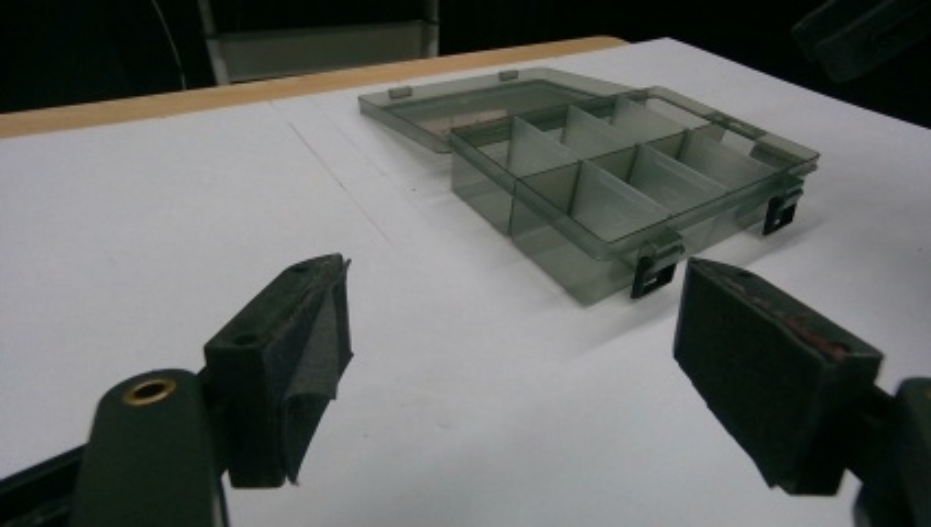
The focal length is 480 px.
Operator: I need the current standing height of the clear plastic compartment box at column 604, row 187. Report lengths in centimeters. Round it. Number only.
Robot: 4
